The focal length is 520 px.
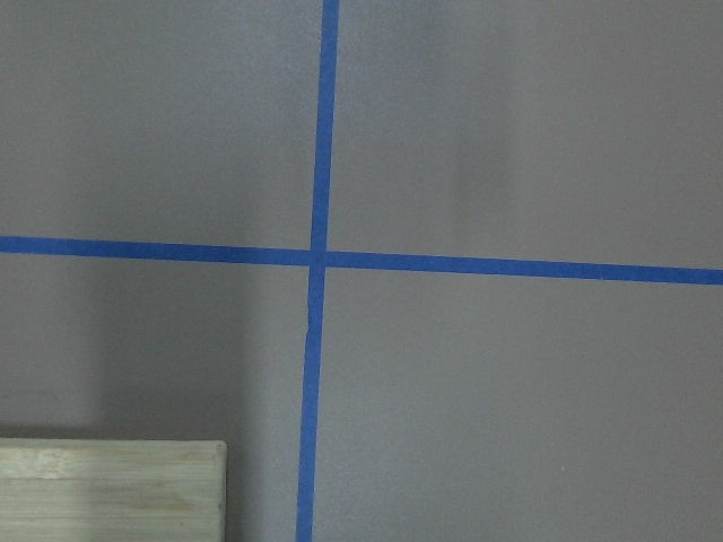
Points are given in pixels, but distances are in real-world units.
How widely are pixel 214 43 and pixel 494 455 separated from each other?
1.028 ft

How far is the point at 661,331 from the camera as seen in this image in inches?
13.39

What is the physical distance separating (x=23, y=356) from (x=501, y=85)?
1.119 feet

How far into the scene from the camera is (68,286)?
1.046 ft

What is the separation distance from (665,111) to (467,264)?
16.5cm

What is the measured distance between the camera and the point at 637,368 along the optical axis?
0.339m

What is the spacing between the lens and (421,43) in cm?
33.0

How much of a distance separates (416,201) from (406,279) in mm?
50

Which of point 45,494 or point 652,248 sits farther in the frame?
point 652,248

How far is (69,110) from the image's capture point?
0.318 meters

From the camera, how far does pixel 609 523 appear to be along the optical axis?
0.339m

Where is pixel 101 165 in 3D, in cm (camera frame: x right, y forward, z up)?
(-16.0, 31.9, 6.4)

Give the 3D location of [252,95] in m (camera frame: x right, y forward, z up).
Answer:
(-0.069, 0.324, 0.108)

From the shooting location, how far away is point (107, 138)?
0.320 metres

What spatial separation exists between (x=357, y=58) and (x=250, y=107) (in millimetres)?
74

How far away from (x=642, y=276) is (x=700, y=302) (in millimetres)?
44

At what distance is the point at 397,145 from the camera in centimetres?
33.0

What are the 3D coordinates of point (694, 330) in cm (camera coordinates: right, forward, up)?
(21.7, 34.1, -4.0)

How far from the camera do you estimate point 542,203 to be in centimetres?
33.5

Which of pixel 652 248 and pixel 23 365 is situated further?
pixel 652 248
